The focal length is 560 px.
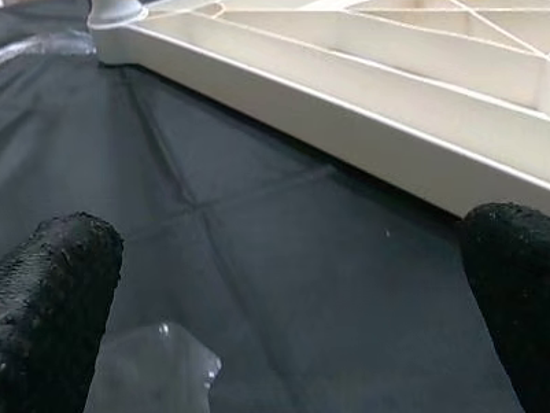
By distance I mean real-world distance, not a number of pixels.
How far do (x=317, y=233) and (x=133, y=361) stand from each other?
94mm

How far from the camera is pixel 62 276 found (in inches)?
3.00

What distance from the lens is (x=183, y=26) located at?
41.7cm

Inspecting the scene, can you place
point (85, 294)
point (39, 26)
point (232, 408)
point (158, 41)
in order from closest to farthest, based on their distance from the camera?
point (85, 294) → point (232, 408) → point (158, 41) → point (39, 26)

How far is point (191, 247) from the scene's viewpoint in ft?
0.817

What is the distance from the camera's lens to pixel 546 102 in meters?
0.284

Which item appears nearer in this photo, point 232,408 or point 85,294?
point 85,294

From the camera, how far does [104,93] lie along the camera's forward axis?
0.397m

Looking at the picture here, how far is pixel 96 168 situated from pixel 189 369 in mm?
161

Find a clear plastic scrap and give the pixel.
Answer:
(151,376)

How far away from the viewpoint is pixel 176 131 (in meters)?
0.339

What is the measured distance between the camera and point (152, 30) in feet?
1.384

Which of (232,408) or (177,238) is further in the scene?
(177,238)

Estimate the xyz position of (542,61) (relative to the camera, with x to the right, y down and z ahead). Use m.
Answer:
(0.136, -0.074, 0.286)

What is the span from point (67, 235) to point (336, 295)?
0.476 ft

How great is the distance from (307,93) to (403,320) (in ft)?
0.411

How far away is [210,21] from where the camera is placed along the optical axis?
0.399m

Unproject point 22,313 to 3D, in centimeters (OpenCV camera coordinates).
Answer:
(-3.0, 1.3, 6.6)
